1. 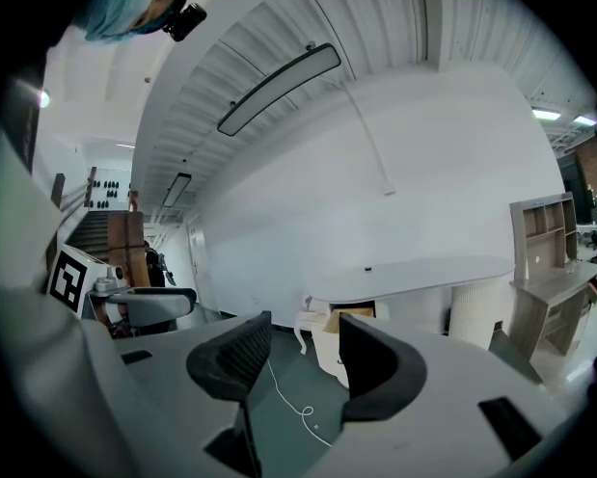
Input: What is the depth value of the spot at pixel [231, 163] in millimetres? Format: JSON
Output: {"result_mm": 2046}
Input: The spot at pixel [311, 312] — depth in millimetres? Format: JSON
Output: {"result_mm": 1153}
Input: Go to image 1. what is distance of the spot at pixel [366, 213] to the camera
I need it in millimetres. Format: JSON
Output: {"result_mm": 1081}
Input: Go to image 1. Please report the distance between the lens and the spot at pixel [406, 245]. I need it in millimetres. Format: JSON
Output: {"result_mm": 930}
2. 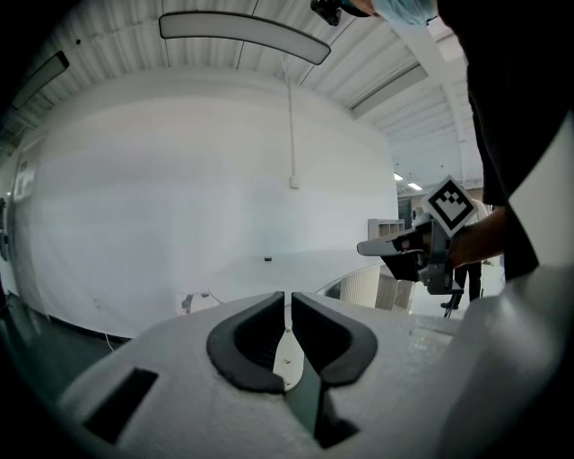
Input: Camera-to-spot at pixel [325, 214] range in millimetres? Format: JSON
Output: {"result_mm": 1212}
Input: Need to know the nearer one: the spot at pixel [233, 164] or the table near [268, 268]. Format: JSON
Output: {"result": "table near [268, 268]"}
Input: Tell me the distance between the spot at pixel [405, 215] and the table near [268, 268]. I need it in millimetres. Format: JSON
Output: {"result_mm": 2609}
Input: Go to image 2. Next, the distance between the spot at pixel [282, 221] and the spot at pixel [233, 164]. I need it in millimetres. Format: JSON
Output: {"result_mm": 565}
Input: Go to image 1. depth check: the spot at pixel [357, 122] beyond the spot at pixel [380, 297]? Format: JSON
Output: {"result": true}
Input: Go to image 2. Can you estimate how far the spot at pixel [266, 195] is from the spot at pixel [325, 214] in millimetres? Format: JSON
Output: {"result_mm": 560}
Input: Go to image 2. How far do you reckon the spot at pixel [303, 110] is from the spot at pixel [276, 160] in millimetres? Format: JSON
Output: {"result_mm": 729}
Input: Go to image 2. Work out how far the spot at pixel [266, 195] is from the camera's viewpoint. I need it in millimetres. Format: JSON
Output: {"result_mm": 991}
